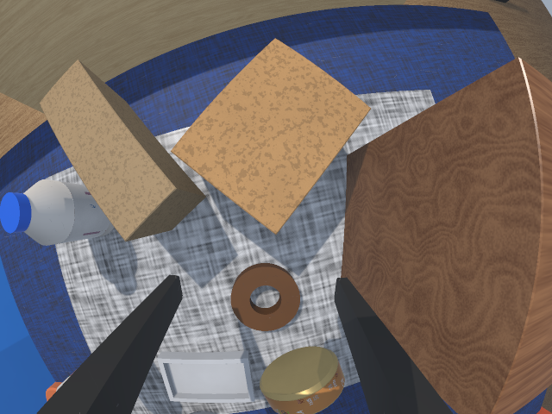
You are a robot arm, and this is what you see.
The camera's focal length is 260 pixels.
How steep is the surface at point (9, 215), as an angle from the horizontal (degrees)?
0
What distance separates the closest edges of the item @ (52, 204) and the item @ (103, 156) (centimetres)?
2.9
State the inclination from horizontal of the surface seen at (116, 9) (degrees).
90
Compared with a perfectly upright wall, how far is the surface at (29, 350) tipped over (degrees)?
0
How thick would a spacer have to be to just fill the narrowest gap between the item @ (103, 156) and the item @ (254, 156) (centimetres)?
1.1
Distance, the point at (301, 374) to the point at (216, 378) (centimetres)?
11.1
